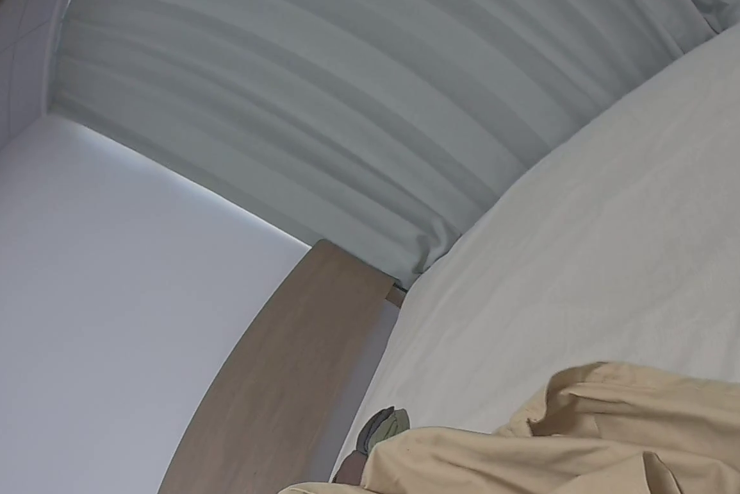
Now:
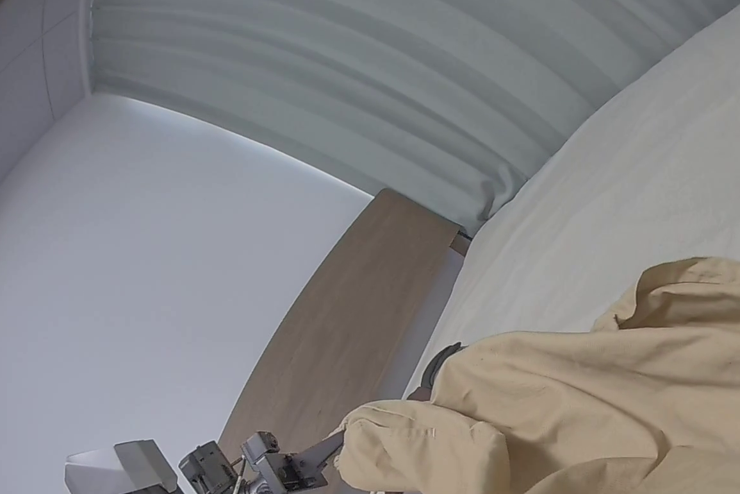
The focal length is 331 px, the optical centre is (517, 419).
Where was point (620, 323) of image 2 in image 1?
[532, 427]
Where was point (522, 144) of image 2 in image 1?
[456, 200]
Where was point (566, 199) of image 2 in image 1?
[494, 264]
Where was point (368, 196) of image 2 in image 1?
[305, 246]
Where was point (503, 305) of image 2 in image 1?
[434, 371]
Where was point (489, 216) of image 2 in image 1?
[423, 270]
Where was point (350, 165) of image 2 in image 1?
[287, 215]
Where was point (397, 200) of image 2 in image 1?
[333, 252]
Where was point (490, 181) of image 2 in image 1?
[425, 235]
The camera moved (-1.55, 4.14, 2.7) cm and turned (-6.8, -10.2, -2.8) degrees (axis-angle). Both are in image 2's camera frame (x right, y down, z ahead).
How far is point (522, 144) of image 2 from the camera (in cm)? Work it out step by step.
Match in image 1: (456, 200)
Lens distortion: too large to triangulate
Estimated depth ≈ 98.6 cm
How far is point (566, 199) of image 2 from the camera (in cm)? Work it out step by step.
Match in image 1: (494, 264)
Lens distortion: too large to triangulate
Estimated depth ≈ 60.7 cm
